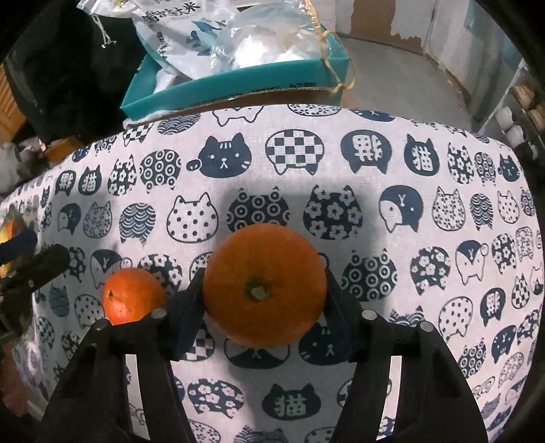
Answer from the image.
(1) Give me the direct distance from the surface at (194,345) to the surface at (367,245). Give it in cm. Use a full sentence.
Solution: In the real scene, the surface at (194,345) and the surface at (367,245) are separated by 13.6cm, point to point.
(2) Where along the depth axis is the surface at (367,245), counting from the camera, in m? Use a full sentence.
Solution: The depth of the surface at (367,245) is 0.127m.
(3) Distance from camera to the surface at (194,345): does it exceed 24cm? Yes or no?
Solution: no
